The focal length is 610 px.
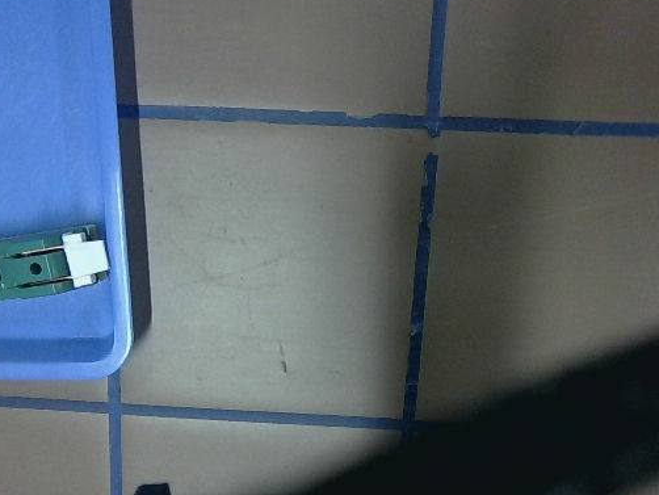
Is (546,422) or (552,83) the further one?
(546,422)

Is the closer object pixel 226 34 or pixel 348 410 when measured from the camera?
pixel 226 34

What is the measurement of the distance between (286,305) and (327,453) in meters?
0.130

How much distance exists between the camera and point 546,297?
1.548 feet

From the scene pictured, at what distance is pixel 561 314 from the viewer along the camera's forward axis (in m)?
0.474

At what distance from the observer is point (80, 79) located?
17.52 inches

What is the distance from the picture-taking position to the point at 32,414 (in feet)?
1.611

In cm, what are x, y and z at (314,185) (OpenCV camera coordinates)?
(-1.1, -4.6, 45.8)

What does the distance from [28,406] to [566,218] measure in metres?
0.453

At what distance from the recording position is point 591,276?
469 millimetres

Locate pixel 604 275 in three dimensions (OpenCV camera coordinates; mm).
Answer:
(208, 21, 468)

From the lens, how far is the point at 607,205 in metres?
0.460

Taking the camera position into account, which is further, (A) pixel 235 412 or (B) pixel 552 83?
(A) pixel 235 412

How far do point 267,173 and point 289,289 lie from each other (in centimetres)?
9.0

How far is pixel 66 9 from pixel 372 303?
1.019 feet

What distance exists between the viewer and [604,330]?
0.476m

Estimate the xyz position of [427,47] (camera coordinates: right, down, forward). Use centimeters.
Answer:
(6.9, -14.1, 44.2)

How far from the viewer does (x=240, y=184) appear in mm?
458

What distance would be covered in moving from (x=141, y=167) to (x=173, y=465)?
0.247 meters

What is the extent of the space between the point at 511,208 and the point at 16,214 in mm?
376

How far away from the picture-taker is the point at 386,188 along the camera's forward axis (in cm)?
45.9
